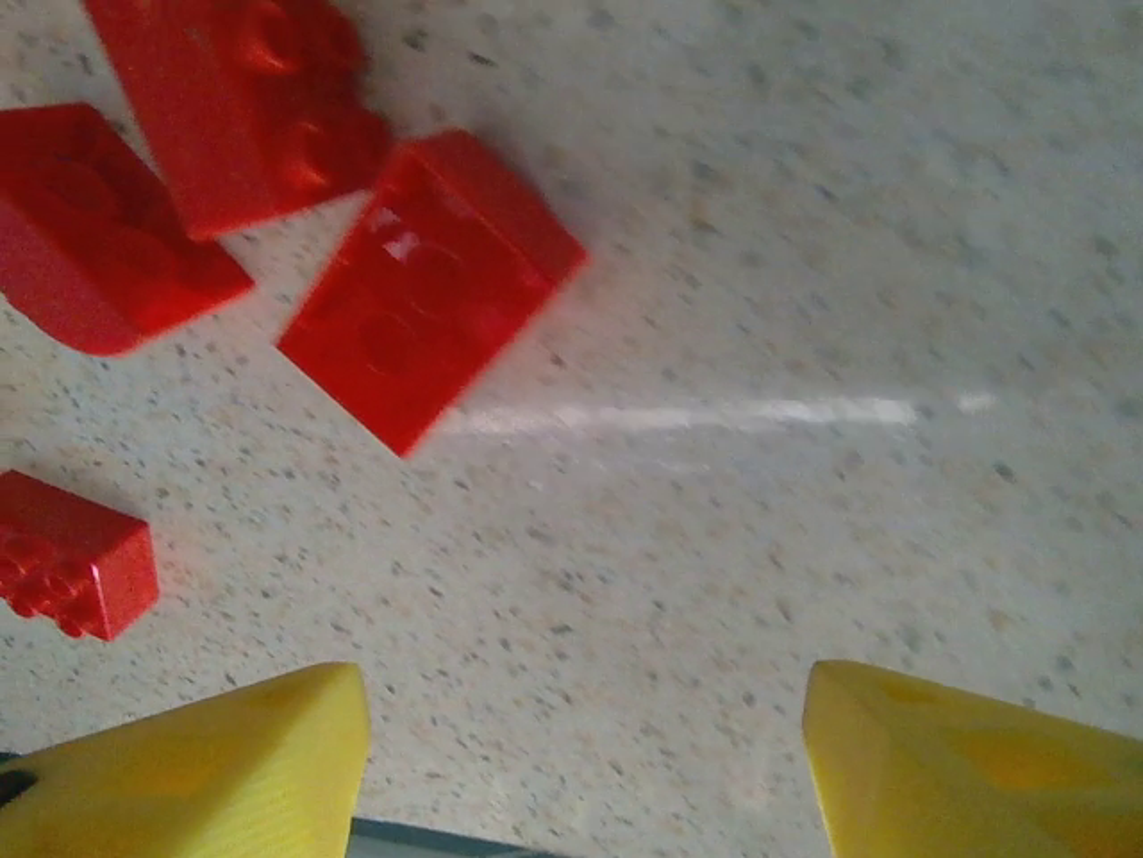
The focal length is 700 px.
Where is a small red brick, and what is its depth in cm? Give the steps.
Position in the image: (72, 556)
Edge pixels: (47, 618), (92, 501)
Span in pixels = √((92 − 47)² + (618 − 501)²) = 125 px
Physical span ≈ 3.5 cm
Depth = focal length × physical span / span in pixels = 700 × 3.5 / 125 = 19.6 cm
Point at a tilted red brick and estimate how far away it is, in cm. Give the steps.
Position in the image: (431, 288)
Edge pixels: (324, 388), (519, 174)
Span in pixels = √((519 − 324)² + (388 − 174)²) = 290 px
Physical span ≈ 5.1 cm
Depth = focal length × physical span / span in pixels = 700 × 5.1 / 290 = 12.3 cm
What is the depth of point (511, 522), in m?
0.16
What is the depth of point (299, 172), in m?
0.10
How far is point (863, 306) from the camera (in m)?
0.12
